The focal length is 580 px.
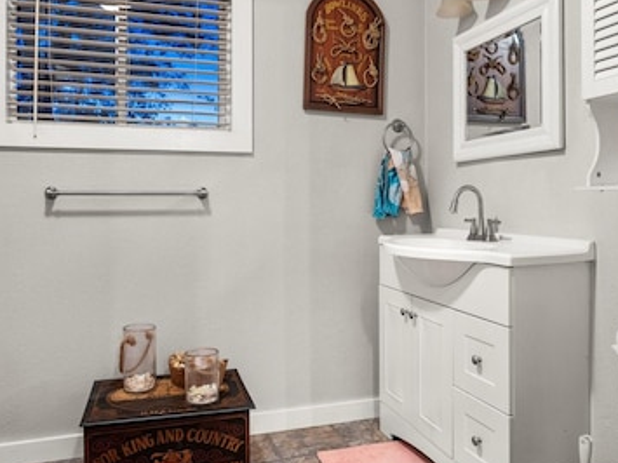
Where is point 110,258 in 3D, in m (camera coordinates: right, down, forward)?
(-0.85, 0.11, 2.53)

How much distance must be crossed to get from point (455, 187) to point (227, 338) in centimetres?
127

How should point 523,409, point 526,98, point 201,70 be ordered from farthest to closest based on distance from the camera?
point 201,70, point 526,98, point 523,409

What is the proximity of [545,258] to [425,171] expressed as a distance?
124cm

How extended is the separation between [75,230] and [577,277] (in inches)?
77.4

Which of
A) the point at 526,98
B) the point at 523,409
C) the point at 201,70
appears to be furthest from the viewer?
the point at 201,70

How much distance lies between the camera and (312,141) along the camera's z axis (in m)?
2.75

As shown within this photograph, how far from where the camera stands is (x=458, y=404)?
6.62 feet

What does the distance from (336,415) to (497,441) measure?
116 cm

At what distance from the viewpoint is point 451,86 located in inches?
106

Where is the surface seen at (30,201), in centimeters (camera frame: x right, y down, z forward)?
(-115, -13, 244)

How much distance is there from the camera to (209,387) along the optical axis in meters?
2.26

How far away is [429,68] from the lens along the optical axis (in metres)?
2.90

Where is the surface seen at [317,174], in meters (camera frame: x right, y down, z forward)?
(0.05, -0.27, 2.77)

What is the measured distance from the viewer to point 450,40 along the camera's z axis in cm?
268

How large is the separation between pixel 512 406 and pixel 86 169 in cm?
190

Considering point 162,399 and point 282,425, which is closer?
point 162,399

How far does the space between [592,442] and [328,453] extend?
1.08 metres

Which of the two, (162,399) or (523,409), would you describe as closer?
(523,409)

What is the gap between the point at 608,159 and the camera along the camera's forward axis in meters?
1.64

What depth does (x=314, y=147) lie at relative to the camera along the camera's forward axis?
9.05ft

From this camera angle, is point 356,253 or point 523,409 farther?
point 356,253

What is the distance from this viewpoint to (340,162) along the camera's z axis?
280cm
